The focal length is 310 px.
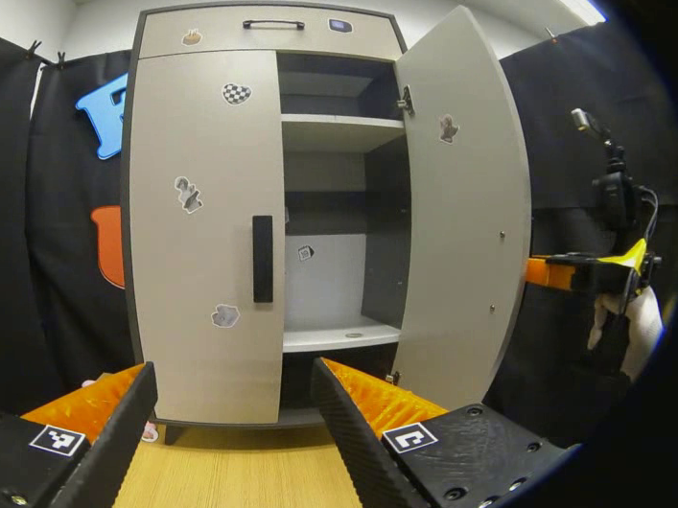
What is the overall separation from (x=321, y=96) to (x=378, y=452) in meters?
0.814

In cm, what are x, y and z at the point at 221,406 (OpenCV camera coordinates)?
(-20.7, 35.6, 51.5)

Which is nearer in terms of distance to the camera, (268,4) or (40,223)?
(268,4)

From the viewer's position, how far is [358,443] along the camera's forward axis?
9.1 cm

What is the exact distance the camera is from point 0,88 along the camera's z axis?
1.140 feet

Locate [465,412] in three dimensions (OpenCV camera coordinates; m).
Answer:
(0.051, 0.063, 0.091)

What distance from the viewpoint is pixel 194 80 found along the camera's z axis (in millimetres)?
392

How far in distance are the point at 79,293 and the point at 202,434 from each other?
0.679 meters

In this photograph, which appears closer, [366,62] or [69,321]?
[366,62]

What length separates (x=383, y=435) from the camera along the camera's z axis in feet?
0.279

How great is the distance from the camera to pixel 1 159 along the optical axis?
17.42 inches

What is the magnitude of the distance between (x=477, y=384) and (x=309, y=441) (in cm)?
53.5

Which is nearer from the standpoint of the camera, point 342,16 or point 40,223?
point 342,16

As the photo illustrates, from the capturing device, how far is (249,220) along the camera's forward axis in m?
0.457

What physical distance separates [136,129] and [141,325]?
0.386 meters

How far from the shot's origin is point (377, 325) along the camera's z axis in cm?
69.0

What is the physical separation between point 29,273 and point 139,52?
86.6 cm

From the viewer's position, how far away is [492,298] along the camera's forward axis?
0.348m

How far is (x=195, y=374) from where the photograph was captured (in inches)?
19.02

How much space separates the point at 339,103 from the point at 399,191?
340 mm

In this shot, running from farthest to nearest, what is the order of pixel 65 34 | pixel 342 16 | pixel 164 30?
pixel 65 34 → pixel 342 16 → pixel 164 30

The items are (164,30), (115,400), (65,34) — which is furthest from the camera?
(65,34)

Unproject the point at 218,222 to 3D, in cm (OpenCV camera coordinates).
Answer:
(-18.4, -5.4, 44.3)
